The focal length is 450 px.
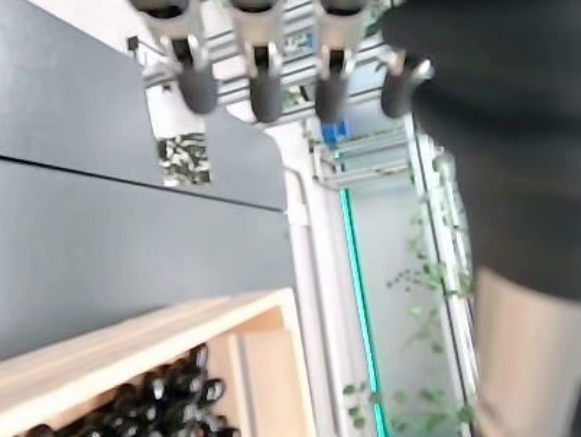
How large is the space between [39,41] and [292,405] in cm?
38.5

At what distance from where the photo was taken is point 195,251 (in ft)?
1.779

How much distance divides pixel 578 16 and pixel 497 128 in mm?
16

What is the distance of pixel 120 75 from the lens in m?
0.489

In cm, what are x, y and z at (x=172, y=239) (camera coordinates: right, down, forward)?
(-13.0, 2.4, 50.9)

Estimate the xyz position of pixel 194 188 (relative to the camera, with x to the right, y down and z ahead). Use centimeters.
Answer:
(-11.8, -3.5, 56.8)

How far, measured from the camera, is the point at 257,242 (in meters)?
0.698

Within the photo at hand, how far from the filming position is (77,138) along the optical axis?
0.417 metres

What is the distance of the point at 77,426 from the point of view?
1.058ft

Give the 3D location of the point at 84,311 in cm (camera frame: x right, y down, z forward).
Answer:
(-16.8, 7.7, 38.0)

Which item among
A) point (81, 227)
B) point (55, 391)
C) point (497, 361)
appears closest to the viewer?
point (497, 361)

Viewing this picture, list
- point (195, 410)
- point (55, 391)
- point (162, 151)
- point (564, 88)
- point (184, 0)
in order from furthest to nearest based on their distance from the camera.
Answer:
1. point (162, 151)
2. point (195, 410)
3. point (55, 391)
4. point (184, 0)
5. point (564, 88)

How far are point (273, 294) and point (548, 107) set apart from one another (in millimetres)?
337

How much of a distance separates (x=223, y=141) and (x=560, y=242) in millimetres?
627

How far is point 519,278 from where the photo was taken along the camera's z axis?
0.069 m

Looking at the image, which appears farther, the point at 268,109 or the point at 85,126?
the point at 85,126

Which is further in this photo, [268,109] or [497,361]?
[268,109]

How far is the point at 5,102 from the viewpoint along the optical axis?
0.360m

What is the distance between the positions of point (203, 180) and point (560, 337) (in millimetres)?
548

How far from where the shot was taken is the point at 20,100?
0.373 meters

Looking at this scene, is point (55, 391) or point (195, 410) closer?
point (55, 391)

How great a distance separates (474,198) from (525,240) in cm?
1.0

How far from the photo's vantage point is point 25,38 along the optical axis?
0.389m
